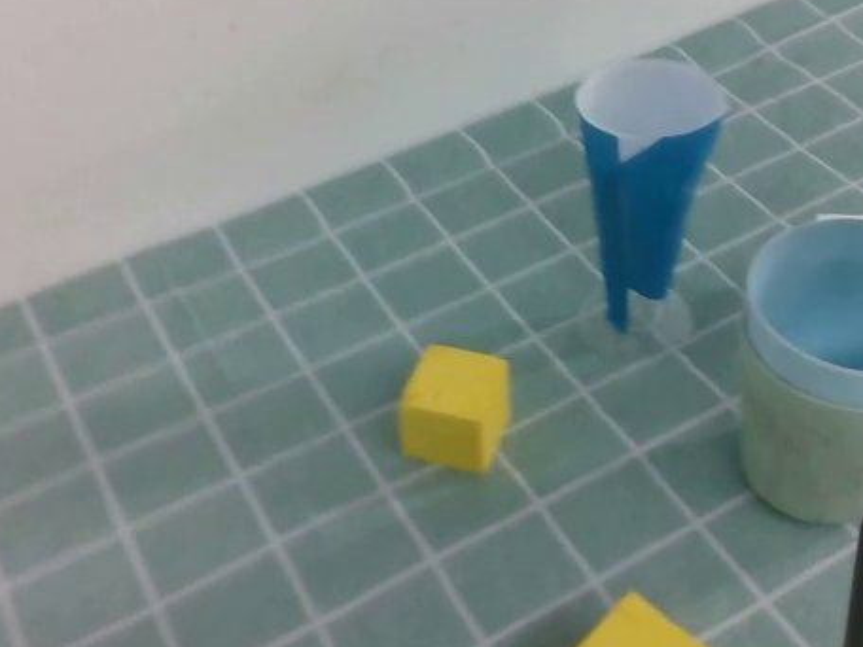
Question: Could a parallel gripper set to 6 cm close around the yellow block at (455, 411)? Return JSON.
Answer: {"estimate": true}

